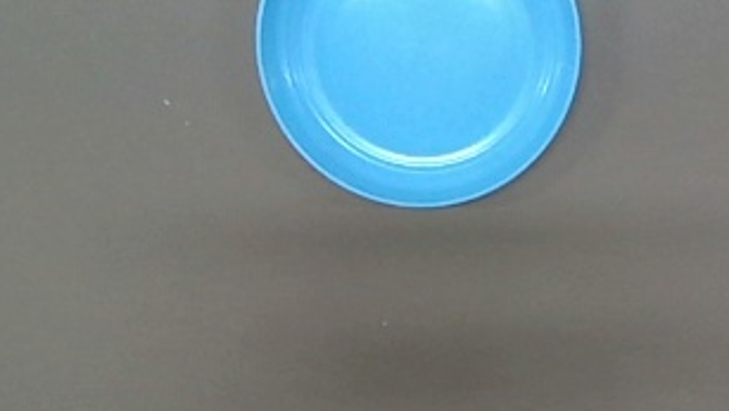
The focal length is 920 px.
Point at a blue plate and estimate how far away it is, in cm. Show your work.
Pixel: (419, 17)
Edge pixels: (257, 42), (580, 42)
Span in the image = 580 - 257 = 323 px
Real span ≈ 19.6 cm
Depth = focal length · real span / span in the image = 920 · 19.6 / 323 = 55.8 cm
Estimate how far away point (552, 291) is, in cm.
62.2
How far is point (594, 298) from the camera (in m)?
0.623
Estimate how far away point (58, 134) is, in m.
0.595
